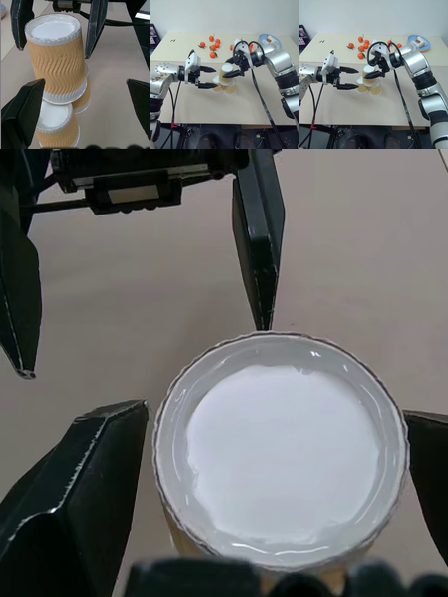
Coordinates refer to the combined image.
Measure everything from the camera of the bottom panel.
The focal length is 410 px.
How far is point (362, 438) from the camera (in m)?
0.087
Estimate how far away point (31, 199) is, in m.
0.134
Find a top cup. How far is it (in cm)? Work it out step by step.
Location: (280, 447)
Edge pixels: (161, 405), (393, 510)
Span in the image = √((393 − 161)² + (510 − 405)²) = 255 px
Physical span ≈ 5.4 cm
Depth = focal length × physical span ÷ span in the image = 410 × 5.4 ÷ 255 = 8.7 cm
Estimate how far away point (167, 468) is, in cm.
9.0
